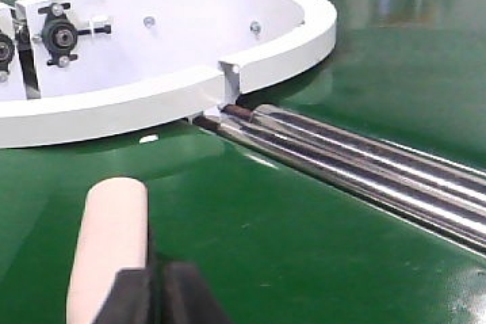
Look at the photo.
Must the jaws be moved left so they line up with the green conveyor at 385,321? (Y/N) N.
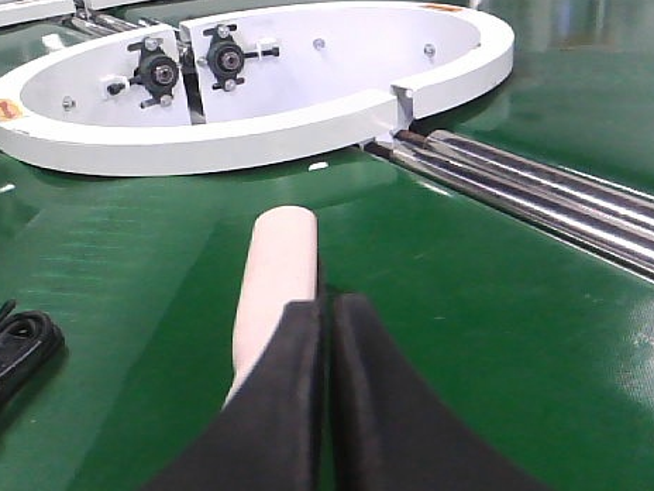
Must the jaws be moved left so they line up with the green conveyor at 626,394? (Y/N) N.
